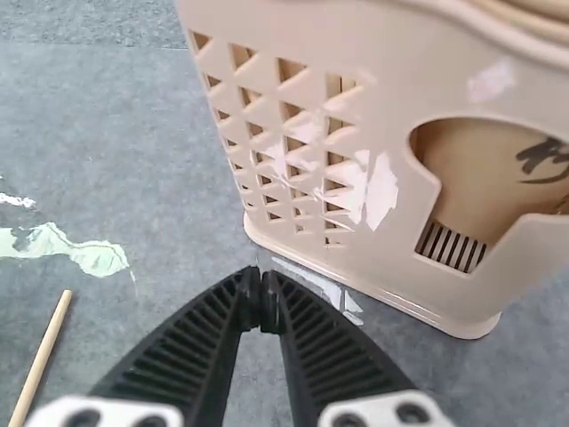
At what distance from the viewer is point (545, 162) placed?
0.322 ft

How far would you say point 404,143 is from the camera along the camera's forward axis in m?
0.11

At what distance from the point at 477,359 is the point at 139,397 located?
165 mm

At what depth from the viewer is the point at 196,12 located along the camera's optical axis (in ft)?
0.37

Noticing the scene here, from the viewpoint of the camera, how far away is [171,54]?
321mm

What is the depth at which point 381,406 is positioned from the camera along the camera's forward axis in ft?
0.24

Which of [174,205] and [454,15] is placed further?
[174,205]

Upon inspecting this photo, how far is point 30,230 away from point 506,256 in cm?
25.2

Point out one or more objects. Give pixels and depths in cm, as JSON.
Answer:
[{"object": "beige plastic basket", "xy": [356, 134], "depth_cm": 11.9}]

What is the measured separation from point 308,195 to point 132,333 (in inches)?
4.71

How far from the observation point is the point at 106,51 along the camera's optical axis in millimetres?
328

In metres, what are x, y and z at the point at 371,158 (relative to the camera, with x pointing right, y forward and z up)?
(0.024, 0.124, 0.017)

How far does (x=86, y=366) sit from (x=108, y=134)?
0.15m

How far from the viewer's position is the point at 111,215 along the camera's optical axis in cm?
24.4

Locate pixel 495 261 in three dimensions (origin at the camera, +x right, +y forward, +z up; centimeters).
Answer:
(6.8, 13.5, -1.6)

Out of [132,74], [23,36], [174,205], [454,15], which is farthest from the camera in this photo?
[23,36]

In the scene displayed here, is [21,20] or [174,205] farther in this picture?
[21,20]

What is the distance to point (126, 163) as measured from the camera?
10.42 inches
